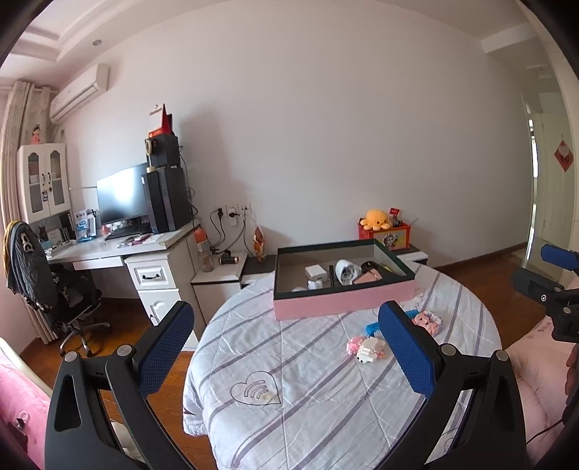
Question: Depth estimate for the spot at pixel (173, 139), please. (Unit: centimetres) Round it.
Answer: It's 118 centimetres away.

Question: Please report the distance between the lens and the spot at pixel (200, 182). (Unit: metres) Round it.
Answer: Approximately 1.42 metres.

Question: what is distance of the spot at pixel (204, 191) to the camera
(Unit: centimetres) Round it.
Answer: Looks like 144 centimetres.

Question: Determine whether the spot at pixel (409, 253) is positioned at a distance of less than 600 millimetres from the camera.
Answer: No

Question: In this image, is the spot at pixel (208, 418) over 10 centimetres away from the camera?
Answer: Yes

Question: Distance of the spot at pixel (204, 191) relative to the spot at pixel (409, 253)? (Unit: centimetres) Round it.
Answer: approx 143 centimetres

